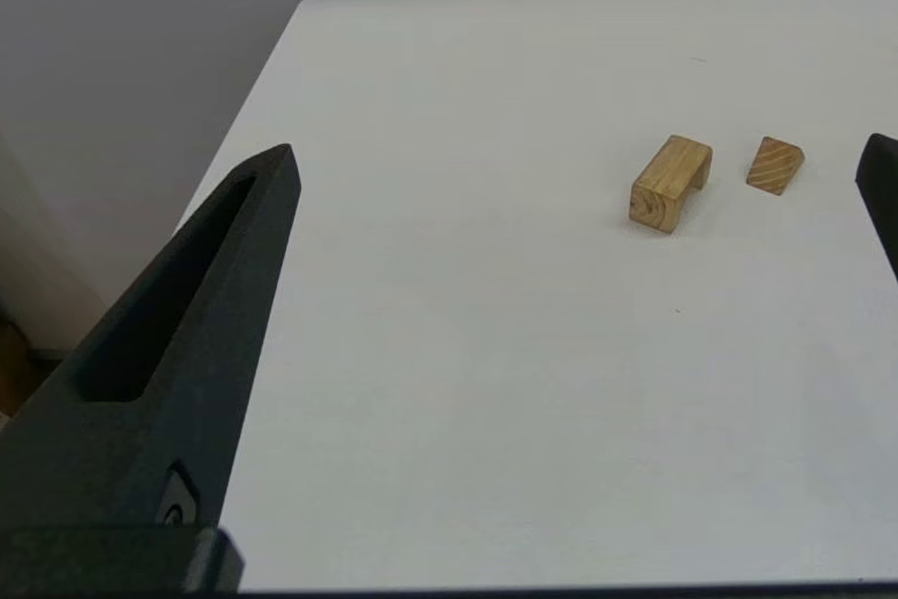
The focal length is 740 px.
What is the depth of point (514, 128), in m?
0.55
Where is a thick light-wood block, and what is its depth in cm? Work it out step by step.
Pixel: (678, 166)
Edge pixels: (641, 223), (697, 142)
Span in the image = √((697 - 641)² + (223 - 142)²) = 98 px
Real span ≈ 6.5 cm
Depth = focal length × real span / span in the image = 740 × 6.5 / 98 = 49.1 cm
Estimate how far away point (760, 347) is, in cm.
39.2
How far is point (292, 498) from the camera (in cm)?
33.4
